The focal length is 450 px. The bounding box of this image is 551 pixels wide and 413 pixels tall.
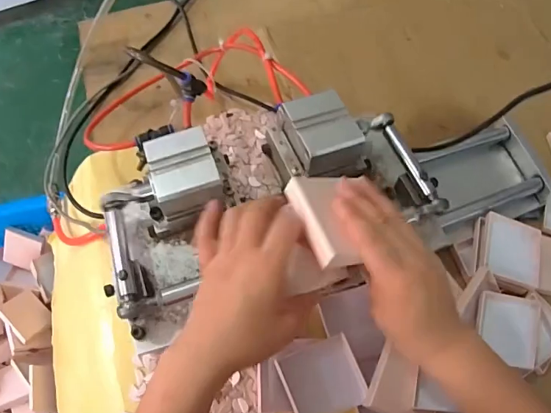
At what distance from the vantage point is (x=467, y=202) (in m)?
0.548

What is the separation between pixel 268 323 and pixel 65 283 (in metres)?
0.463

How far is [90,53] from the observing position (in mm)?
649

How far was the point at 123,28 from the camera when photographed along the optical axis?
0.695 meters

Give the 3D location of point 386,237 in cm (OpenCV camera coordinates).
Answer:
(8.4, 2.3, 33.7)

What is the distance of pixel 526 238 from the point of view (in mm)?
504

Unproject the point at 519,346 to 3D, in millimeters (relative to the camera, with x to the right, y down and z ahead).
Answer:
(278, 154, 439)

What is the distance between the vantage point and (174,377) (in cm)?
29.3

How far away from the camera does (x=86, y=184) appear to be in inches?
22.57

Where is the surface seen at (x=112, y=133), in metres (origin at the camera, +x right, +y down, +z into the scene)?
(-0.226, -0.104, 0.596)

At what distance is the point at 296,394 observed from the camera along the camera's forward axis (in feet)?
1.473

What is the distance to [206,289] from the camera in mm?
342

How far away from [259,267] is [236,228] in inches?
1.77

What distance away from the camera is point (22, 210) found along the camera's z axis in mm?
753
